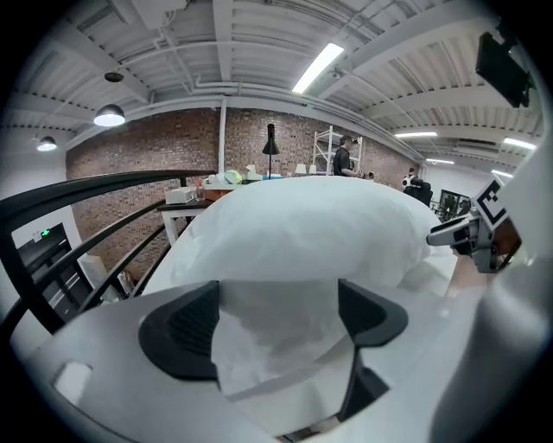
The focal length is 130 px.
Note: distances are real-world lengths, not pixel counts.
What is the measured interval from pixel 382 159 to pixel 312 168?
3.24m

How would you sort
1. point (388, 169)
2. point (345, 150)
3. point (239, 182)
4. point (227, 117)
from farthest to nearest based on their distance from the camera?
point (388, 169)
point (227, 117)
point (345, 150)
point (239, 182)

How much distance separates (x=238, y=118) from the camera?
229.9cm

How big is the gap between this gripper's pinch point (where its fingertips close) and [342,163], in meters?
2.24

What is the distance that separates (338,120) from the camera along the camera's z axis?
9.186 feet

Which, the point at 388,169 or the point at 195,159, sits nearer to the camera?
the point at 195,159

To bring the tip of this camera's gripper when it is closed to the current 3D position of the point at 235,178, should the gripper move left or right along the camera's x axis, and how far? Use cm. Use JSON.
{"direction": "left", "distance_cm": 27.7}

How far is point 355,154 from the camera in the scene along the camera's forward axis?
306.4 centimetres

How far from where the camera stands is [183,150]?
7.237 feet

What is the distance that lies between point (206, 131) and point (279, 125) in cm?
156.7

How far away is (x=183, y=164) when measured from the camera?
229.6 cm

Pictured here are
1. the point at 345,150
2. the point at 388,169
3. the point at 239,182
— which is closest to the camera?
the point at 239,182

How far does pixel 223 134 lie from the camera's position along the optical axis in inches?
87.49

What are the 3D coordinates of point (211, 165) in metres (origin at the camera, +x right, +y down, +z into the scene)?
(-1.450, -1.119, 2.481)

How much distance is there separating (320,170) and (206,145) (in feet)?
8.82

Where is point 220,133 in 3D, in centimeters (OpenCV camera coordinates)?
(-116.7, -168.1, 220.1)

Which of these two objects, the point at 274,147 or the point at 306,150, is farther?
the point at 306,150

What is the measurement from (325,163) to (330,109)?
1335mm

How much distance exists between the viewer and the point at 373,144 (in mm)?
3333

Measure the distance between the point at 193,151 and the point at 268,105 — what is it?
6.216 ft

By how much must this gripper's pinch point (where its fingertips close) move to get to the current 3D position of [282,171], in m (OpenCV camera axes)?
(0.067, -1.137, 2.822)

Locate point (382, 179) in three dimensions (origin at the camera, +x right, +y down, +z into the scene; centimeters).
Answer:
(364.6, -138.6, 386.1)

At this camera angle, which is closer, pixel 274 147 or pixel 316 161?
pixel 274 147

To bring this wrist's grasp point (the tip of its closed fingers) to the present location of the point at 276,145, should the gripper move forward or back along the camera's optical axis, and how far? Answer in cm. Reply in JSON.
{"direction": "forward", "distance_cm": 77.3}

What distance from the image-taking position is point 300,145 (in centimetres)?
284.1

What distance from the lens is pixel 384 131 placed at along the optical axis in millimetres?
2875

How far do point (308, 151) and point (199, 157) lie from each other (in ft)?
8.17
